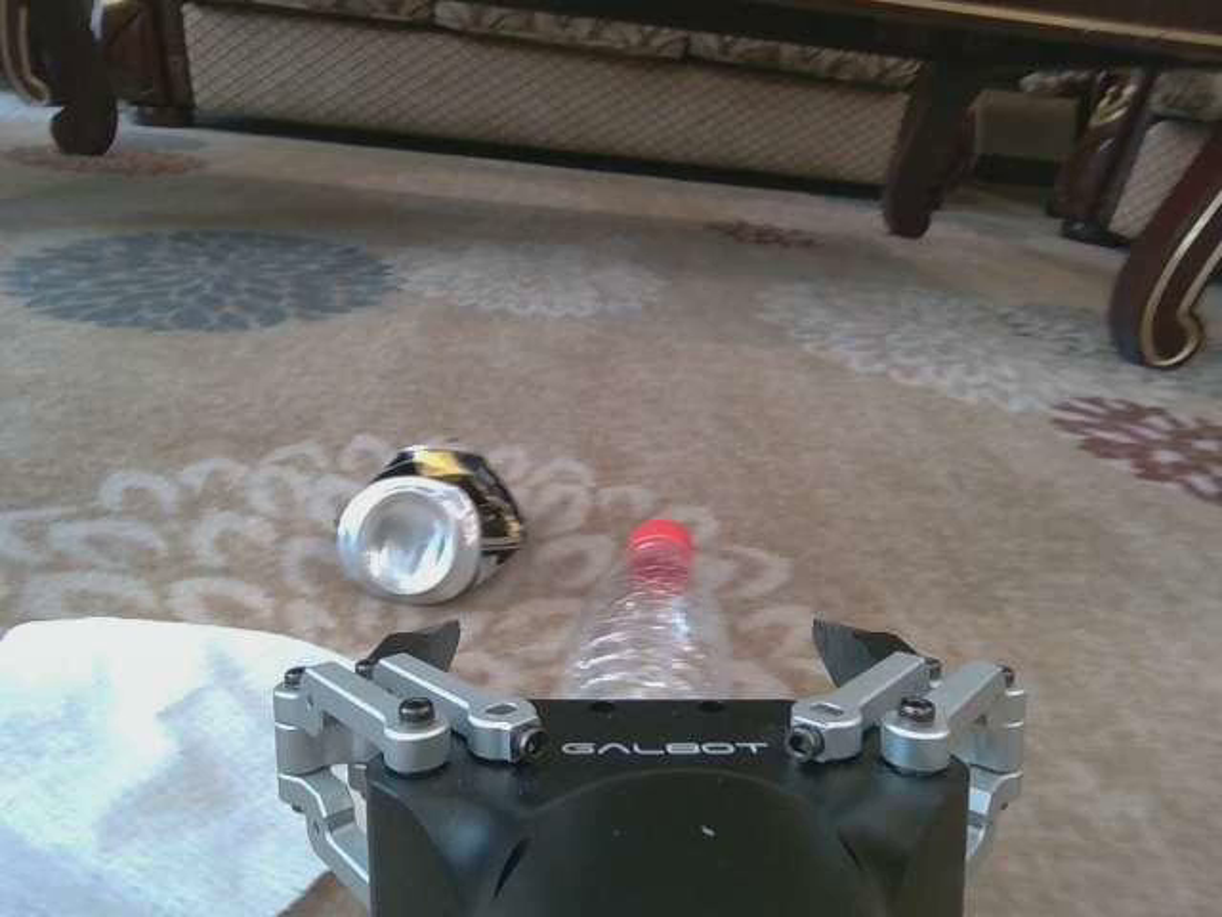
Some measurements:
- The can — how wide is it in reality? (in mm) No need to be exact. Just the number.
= 89
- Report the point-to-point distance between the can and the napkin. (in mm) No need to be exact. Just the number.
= 139
